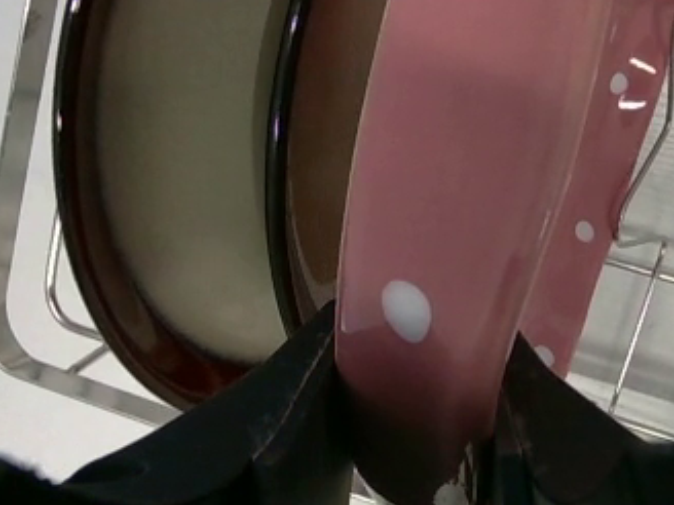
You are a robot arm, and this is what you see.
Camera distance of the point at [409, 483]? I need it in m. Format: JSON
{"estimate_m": 0.115}
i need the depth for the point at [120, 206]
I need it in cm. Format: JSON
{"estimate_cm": 19.1}
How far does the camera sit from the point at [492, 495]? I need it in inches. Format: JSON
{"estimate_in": 3.6}
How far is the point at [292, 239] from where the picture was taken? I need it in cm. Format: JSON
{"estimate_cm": 17.0}
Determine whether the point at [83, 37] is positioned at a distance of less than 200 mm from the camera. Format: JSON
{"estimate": true}
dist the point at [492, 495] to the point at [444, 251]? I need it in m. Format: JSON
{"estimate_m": 0.029}
